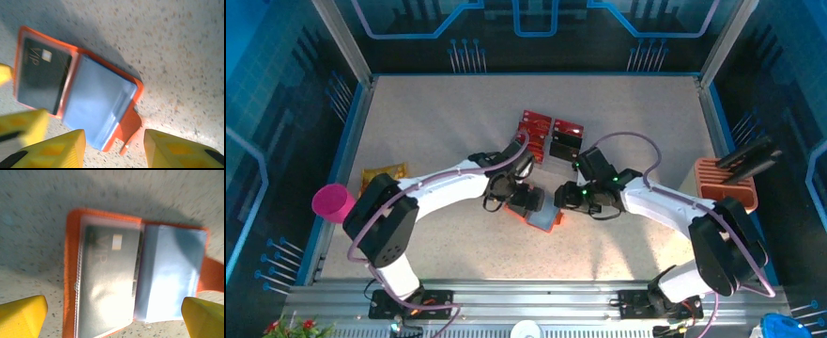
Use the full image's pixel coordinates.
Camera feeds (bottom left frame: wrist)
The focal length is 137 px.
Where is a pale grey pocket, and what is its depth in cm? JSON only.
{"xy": [173, 271], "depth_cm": 13.1}
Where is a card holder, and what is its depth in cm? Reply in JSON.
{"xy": [71, 275], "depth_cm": 9.0}
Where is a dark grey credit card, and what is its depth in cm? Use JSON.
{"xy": [108, 275], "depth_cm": 10.1}
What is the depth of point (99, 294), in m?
0.098
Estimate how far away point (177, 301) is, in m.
0.137
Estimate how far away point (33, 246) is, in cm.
11.8
